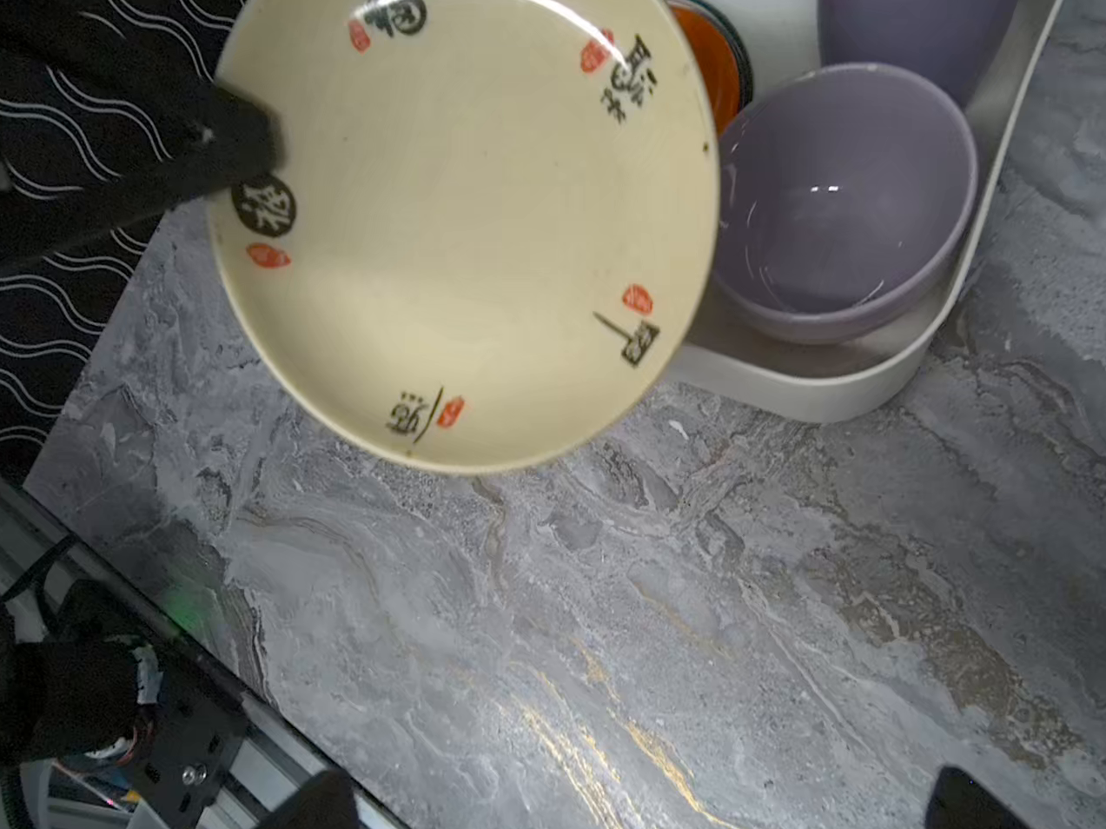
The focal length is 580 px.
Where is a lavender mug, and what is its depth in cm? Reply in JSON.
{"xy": [915, 16], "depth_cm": 23.5}
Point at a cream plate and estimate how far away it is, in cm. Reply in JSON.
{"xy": [463, 261], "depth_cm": 20.1}
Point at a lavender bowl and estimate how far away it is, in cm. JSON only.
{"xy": [851, 153], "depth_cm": 27.6}
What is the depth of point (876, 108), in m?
0.258
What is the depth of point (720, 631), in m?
0.283
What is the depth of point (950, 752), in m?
0.243
